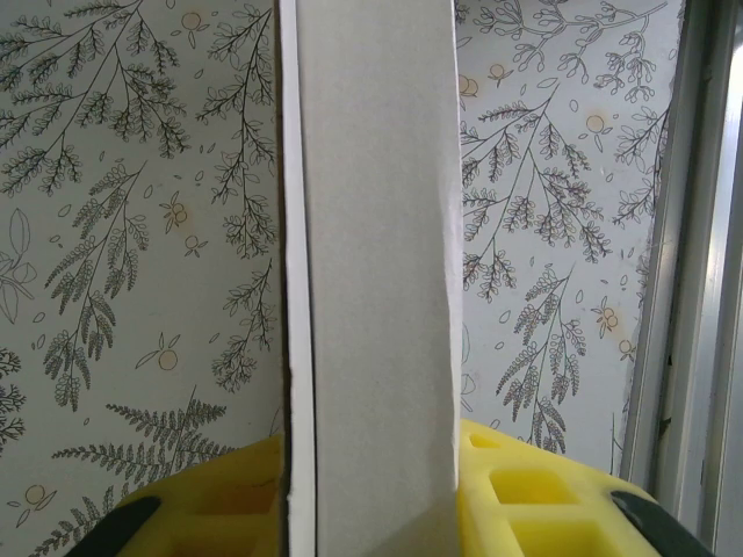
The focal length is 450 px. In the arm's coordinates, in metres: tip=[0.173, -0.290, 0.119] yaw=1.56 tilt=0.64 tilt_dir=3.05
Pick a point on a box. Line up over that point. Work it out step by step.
Box: at (373, 255)
Going straight down, the gripper lands at: (384, 444)
Offset right in the picture: about -0.002 m
Offset up in the picture: about 0.033 m
Picture right, in the arm's axes = (cos(yaw), sin(yaw)) = (cos(1.56), sin(1.56)) = (0.011, 1.000)
Picture up, in the arm's axes = (-sin(yaw), cos(yaw)) = (-1.000, 0.011)
Move = offset right * picture right + offset up * picture up = -0.002 * (0.011, 1.000) + 0.033 * (-1.000, 0.011) = (-0.033, -0.002) m
New position = tip + move = (0.173, -0.290) + (-0.033, -0.002) = (0.140, -0.292) m
Distance to move = sqrt((-0.033)^2 + (-0.002)^2) = 0.033 m
Already lined up (within 0.02 m)? 0.033 >= 0.02, so no
